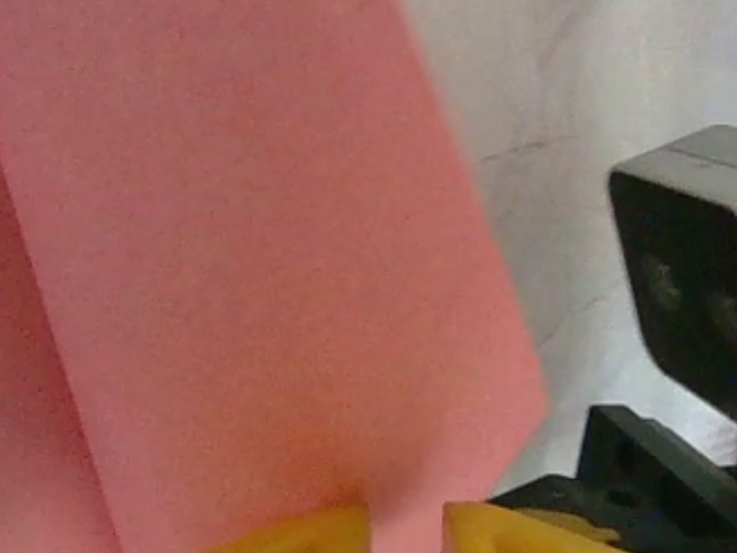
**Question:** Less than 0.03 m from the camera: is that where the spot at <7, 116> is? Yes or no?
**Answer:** no

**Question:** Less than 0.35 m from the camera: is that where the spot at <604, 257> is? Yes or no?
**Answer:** yes

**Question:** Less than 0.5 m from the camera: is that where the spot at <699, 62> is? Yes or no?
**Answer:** yes

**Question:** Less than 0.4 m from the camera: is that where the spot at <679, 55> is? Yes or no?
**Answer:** yes

